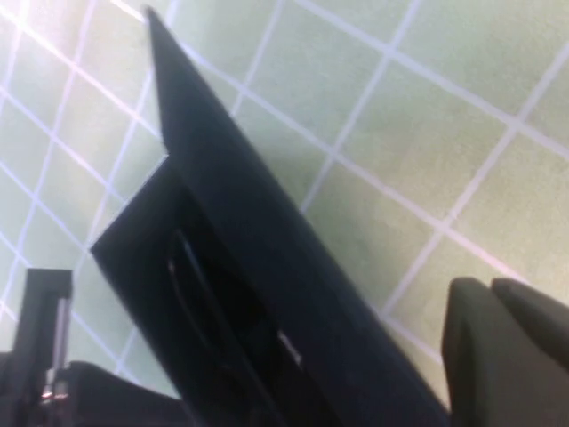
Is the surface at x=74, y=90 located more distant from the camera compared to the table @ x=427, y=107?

yes

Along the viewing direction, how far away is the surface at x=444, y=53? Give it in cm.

It's 18.0 cm away.

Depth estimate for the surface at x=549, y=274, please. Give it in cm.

Roughly 17.0 cm.

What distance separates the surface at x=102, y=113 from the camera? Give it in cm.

Somewhere near 26.4 cm.

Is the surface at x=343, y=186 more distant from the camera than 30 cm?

no

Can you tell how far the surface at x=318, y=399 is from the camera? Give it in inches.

I'd estimate 7.9 in.

